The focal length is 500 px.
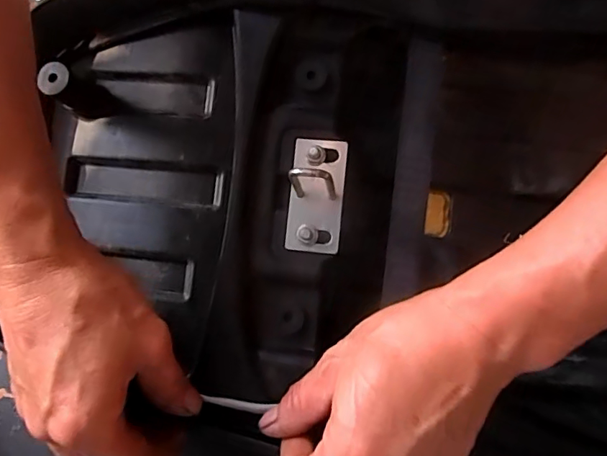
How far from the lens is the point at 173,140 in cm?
31.5

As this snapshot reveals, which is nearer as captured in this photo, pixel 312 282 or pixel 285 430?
pixel 285 430

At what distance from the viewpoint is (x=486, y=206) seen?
328 millimetres

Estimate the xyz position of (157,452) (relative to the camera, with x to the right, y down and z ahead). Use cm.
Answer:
(-7.4, 11.2, 25.1)

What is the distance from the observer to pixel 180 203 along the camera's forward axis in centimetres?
31.3

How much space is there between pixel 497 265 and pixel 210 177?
0.18m

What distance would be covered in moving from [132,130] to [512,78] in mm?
243

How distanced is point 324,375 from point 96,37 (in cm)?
25.3

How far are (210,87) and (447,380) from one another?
0.22m

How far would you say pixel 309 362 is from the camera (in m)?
0.29

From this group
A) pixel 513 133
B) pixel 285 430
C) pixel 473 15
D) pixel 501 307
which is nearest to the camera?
pixel 501 307

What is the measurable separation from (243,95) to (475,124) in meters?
0.15

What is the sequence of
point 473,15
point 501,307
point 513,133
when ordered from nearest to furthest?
point 501,307
point 473,15
point 513,133

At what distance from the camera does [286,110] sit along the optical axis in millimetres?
301

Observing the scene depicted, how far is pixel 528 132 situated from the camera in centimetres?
32.6

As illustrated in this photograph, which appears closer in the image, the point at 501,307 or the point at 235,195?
the point at 501,307

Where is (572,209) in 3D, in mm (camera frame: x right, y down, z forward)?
(110, -8, 214)

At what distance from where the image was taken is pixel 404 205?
11.35 inches

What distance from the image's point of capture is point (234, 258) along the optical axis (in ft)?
0.96

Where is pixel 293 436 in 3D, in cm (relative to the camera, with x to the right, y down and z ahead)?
(-0.6, 10.6, 26.0)

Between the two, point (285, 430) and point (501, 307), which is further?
point (285, 430)

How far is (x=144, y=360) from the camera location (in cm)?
23.2
